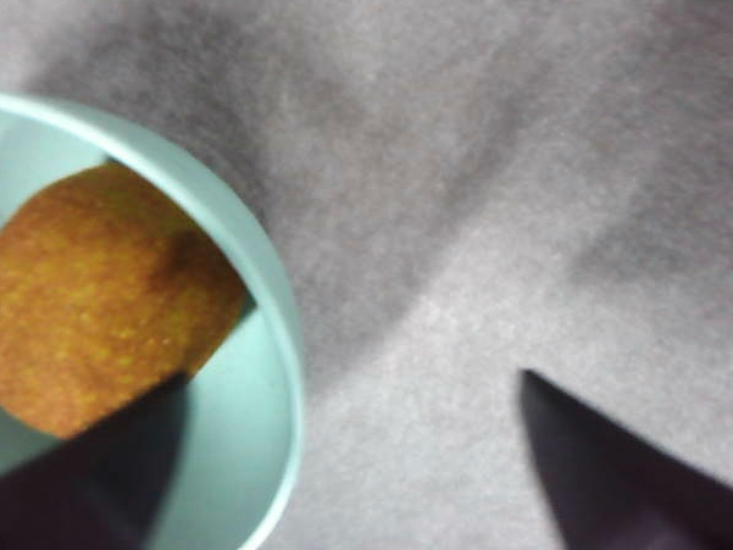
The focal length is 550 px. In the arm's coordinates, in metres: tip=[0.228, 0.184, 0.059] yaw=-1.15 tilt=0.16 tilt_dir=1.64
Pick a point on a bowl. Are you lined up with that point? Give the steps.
Bowl: pixel (18, 142)
Spot straight below the gripper: (374, 319)
Gap right in the image: about -0.086 m
Gap up in the image: about 0.050 m
Image right, in the arm's axes = (cos(yaw), sin(yaw)) = (cos(-1.15), sin(-1.15)) = (0.408, -0.913)
Image up, in the arm's axes = (-sin(yaw), cos(yaw)) = (0.913, 0.408)
Move = gap right * image right + gap up * image up = -0.086 * (0.408, -0.913) + 0.050 * (0.913, 0.408) = (0.011, 0.099) m
Goal = tip + move = (0.228, 0.184) + (0.011, 0.099) = (0.239, 0.283) m
Distance to move = sqrt(0.011^2 + 0.099^2) = 0.100 m
Lined up (within 0.02 m)? 0.100 >= 0.02, so no
